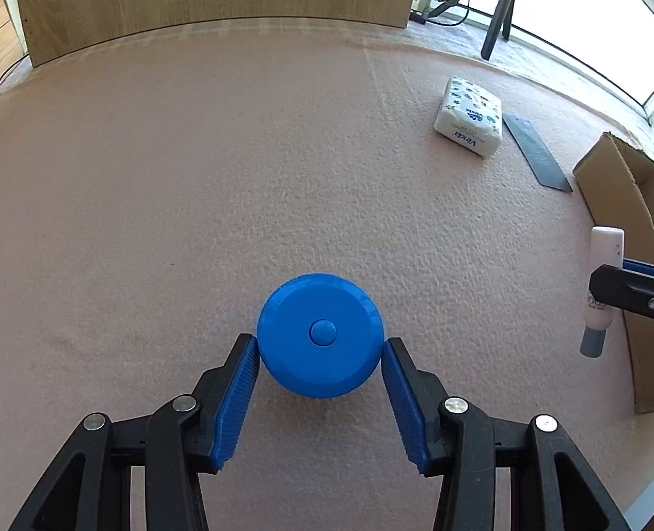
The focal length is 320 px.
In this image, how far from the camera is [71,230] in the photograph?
0.521 ft

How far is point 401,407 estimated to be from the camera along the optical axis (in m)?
0.091

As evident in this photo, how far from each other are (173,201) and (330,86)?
16.6 centimetres

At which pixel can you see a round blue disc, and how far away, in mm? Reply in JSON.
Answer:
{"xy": [321, 334], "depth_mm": 118}

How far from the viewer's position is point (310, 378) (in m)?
0.112

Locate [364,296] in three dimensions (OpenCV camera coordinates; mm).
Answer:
(15, 13, 127)

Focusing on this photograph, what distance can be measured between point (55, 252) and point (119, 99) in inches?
6.19

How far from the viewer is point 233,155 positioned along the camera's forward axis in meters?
0.198

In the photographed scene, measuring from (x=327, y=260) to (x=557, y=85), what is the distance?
21.24 inches

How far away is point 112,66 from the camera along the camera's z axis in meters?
0.241

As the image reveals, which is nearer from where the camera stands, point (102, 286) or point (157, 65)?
point (102, 286)

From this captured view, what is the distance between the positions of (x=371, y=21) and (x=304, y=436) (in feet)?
1.490

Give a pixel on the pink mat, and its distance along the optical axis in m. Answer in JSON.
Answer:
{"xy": [195, 176], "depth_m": 0.187}

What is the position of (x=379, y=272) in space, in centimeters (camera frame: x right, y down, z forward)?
(2.9, 0.4, 17.5)

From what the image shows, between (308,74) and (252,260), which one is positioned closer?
(252,260)

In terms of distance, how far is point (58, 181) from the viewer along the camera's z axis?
0.566 feet

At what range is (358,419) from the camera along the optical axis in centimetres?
14.1

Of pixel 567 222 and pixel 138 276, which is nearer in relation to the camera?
pixel 138 276

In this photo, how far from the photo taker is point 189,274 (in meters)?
0.160
